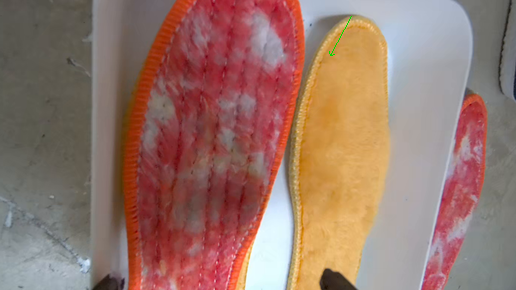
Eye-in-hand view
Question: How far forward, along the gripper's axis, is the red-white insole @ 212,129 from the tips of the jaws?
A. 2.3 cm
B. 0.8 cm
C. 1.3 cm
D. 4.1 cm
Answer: D

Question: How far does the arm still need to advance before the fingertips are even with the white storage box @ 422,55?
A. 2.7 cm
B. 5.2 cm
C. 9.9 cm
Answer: C

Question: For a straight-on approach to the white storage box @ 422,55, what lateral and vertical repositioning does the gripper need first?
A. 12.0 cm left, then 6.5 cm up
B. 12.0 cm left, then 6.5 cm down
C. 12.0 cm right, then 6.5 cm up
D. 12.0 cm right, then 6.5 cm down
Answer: C

